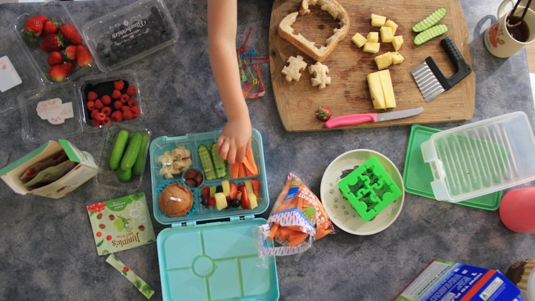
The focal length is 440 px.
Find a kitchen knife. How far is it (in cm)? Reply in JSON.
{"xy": [371, 118], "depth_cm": 93.6}
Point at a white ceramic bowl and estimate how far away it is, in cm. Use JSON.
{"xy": [345, 206], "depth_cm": 93.1}
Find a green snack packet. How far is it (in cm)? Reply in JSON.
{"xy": [121, 223], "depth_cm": 91.9}
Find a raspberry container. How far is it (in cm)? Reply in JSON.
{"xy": [108, 90], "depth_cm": 94.8}
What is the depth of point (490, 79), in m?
0.988
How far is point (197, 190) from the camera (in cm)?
91.1
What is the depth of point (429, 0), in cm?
97.9
